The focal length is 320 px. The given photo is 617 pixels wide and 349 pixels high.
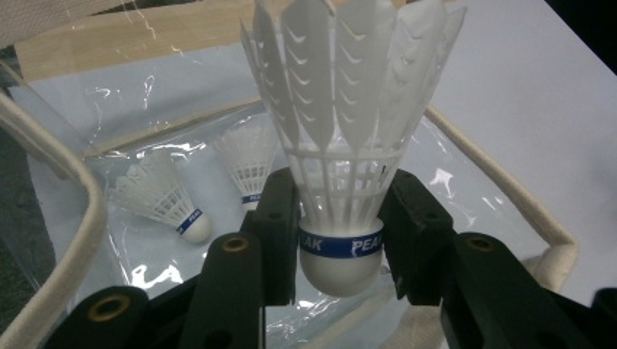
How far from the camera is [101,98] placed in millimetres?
314

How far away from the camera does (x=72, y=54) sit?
1.072 ft

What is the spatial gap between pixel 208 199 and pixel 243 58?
0.578 ft

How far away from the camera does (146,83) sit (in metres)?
0.331

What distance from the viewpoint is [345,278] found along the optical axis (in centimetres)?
8.2

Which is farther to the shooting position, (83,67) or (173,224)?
(83,67)

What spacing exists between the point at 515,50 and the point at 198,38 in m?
0.477

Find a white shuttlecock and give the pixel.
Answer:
[342,131]

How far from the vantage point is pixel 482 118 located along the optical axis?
0.420 metres

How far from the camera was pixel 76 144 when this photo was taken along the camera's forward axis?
0.288 metres

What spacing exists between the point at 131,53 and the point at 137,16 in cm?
5.3

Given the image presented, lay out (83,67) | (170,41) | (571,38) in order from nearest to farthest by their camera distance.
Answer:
(83,67), (170,41), (571,38)

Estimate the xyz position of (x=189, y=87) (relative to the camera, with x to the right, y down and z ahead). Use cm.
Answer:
(-12.8, -9.4, 33.9)

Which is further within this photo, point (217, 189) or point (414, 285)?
point (217, 189)

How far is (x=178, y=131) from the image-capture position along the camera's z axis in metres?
0.316

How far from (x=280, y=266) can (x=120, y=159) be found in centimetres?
28.0

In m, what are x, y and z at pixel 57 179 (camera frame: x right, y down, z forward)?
(-0.224, 0.004, 0.279)

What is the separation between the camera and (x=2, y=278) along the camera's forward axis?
2.527 feet
